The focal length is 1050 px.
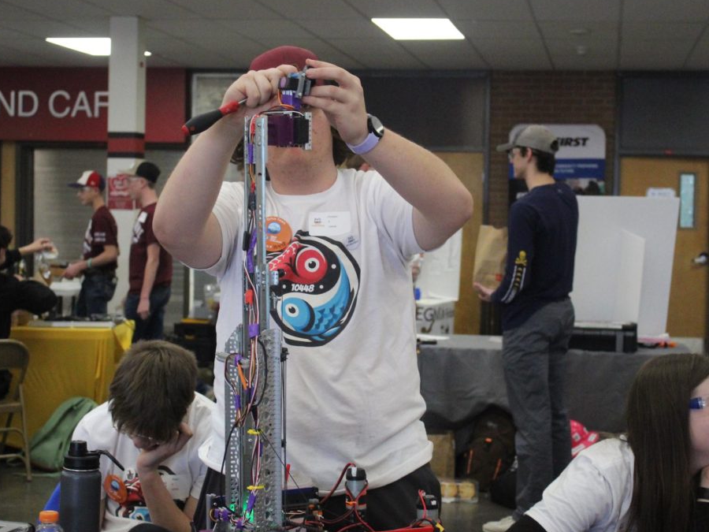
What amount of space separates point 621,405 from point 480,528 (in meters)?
1.06

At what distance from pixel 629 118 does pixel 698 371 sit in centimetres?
856

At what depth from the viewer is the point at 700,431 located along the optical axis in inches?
77.6

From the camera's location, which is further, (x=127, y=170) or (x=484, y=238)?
(x=127, y=170)

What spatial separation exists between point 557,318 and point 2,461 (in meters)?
3.27

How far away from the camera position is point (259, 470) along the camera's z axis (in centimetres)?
132

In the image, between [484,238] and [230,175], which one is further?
[230,175]

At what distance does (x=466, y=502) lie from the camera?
5.07 meters

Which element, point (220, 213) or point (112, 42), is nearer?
point (220, 213)

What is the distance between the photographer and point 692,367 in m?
2.01

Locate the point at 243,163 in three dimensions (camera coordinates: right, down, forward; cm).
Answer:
(-16, -15, 155)

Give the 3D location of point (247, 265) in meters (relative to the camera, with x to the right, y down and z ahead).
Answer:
(-0.14, 0.00, 1.34)

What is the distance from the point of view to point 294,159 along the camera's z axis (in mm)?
1791

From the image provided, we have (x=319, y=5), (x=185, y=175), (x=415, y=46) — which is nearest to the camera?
(x=185, y=175)

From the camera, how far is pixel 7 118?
1128 cm

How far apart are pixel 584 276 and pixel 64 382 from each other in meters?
2.89

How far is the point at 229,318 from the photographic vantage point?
177 centimetres

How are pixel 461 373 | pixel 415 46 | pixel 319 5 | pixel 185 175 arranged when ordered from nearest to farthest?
1. pixel 185 175
2. pixel 461 373
3. pixel 319 5
4. pixel 415 46

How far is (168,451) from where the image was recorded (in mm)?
2498

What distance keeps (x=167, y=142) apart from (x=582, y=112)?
4.21 meters

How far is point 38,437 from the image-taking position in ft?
18.6

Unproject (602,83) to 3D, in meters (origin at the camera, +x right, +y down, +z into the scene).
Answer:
(2.42, -1.79, 10.20)

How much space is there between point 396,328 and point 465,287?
8692 mm
